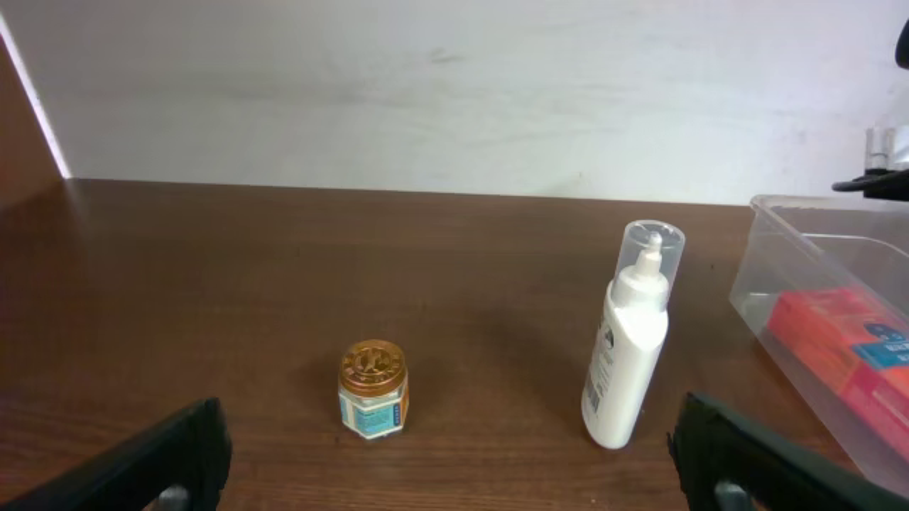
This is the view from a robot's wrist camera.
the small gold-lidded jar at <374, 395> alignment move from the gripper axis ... Left by 1.9 in, down by 4.6 in
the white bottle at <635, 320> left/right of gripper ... Right
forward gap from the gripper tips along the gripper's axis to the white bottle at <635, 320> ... 5.1 in
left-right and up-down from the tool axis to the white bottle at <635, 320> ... Right by 3.7 in, down by 2.5 in
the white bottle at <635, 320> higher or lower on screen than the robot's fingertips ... Higher
